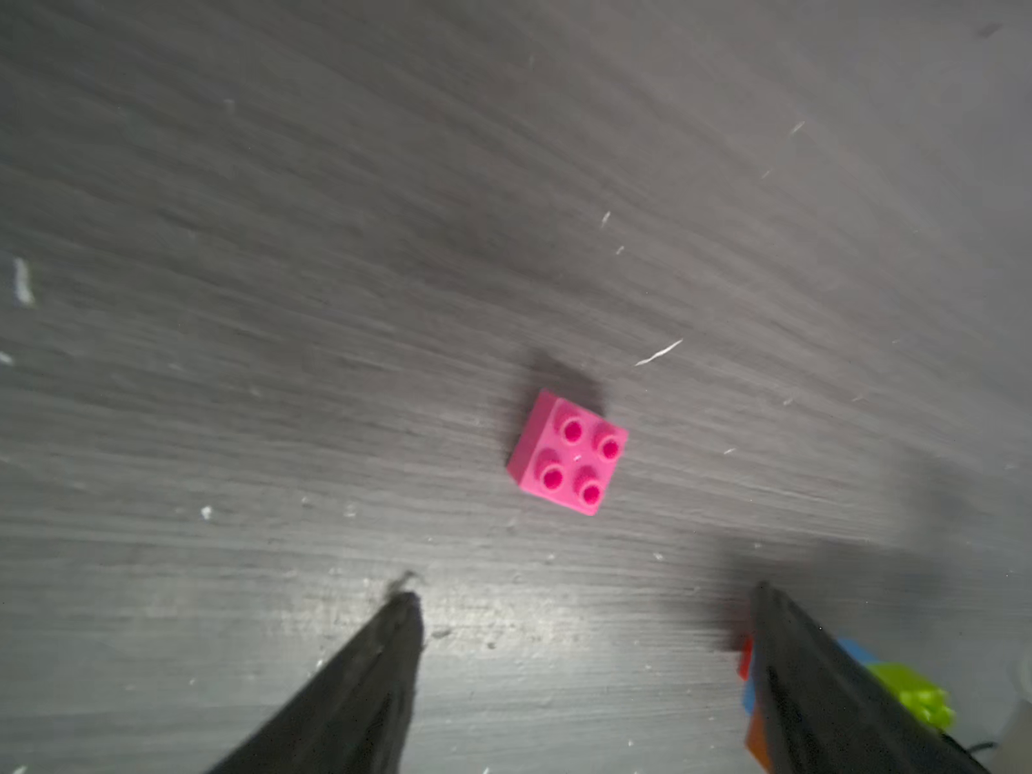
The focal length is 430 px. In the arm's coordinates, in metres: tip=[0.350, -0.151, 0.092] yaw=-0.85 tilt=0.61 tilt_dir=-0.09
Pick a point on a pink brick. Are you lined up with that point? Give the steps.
Pink brick: pixel (565, 456)
Going straight down, the gripper lands at: (492, 506)
Gap right in the image: about 0.021 m
Gap up in the image: about 0.020 m
Image right, in the arm's axes = (cos(yaw), sin(yaw)) = (cos(-0.85), sin(-0.85)) = (0.660, -0.751)
Image up, in the arm's axes = (-sin(yaw), cos(yaw)) = (0.751, 0.660)
Move = gap right * image right + gap up * image up = 0.021 * (0.660, -0.751) + 0.020 * (0.751, 0.660) = (0.029, -0.003) m
Target = tip + move = (0.350, -0.151) + (0.029, -0.003) = (0.379, -0.154) m
Distance to move = sqrt(0.029^2 + (-0.003)^2) = 0.029 m
Lined up (within 0.02 m)? 0.029 >= 0.02, so no
